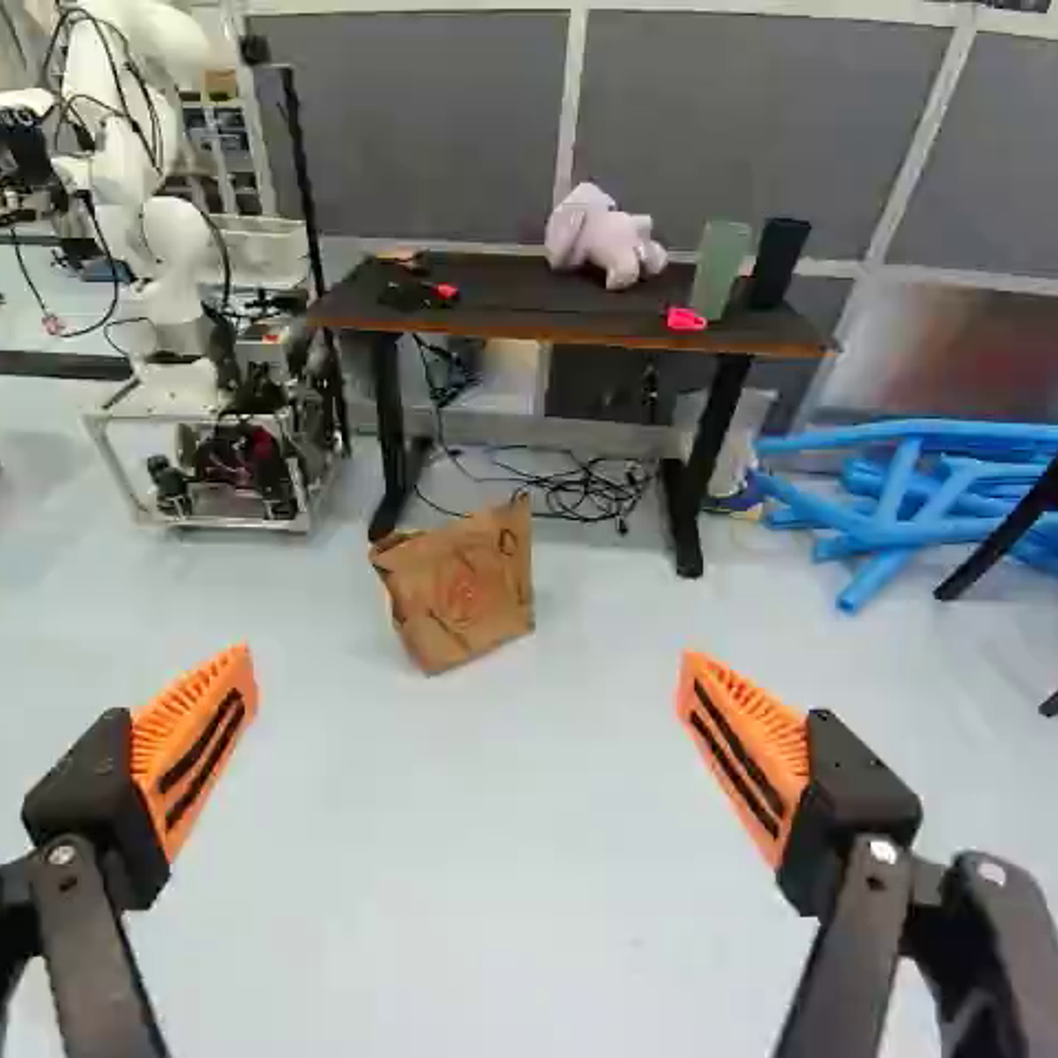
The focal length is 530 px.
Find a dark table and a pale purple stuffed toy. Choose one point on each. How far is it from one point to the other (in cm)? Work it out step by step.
Dark table: at (492, 307), depth ≈ 117.1 cm
Pale purple stuffed toy: at (605, 236), depth ≈ 126.1 cm
Offset in the image plane ≈ 34.8 cm
Depth offset = 126.1 - 117.1 = 9.0 cm
Total distance = √(offset in the image plane² + depth offset²) = √(34.8² + 9.0²) = 35.9 cm
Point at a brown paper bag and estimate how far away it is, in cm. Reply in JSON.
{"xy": [461, 594], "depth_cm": 117.0}
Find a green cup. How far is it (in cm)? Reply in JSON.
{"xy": [719, 270], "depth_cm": 103.8}
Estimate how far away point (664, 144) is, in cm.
134.6
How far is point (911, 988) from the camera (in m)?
0.773
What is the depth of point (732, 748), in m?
0.144
